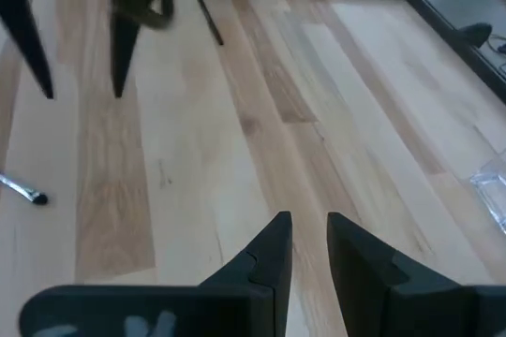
In the photo, the brush at (12, 183) is found to the left of the gripper.
